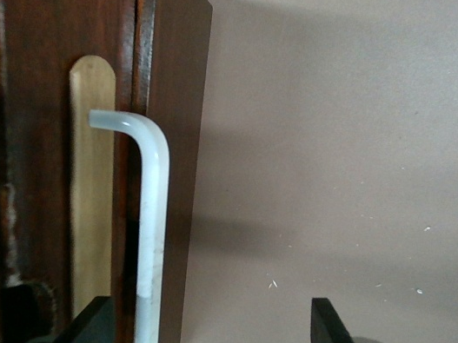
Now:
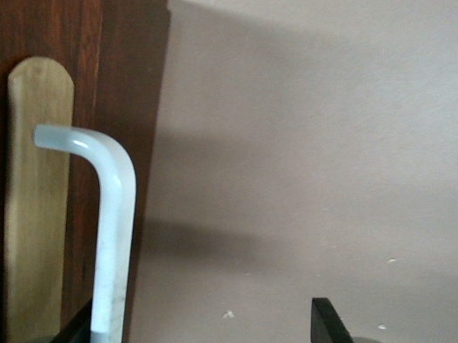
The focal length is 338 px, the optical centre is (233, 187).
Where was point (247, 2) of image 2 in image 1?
out of view
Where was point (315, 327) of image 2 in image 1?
on the gripper
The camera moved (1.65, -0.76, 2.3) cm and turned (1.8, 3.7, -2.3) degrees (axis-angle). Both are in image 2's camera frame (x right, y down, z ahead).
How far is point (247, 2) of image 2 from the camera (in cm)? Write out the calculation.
Same point in image 1: out of view, so can't triangulate
Estimated depth: about 23.5 cm
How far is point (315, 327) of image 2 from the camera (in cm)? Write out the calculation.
Same point in image 1: it moves with the camera, so can't triangulate
Estimated depth: about 14.4 cm
